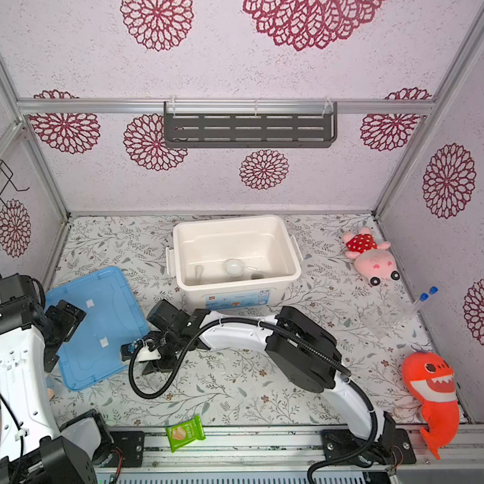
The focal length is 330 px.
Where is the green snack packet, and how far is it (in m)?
(189, 431), 0.768 m
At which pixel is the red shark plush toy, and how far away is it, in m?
(428, 376), 0.774 m
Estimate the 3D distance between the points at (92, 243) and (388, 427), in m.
0.978
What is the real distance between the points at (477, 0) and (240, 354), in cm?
102.5
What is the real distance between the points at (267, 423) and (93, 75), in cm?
99.6
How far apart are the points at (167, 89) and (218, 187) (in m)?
0.389
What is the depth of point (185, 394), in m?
0.839
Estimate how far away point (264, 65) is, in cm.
88.1
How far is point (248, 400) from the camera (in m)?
0.829
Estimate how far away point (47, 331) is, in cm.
61.1
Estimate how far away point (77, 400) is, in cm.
82.8
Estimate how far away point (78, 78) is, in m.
0.901
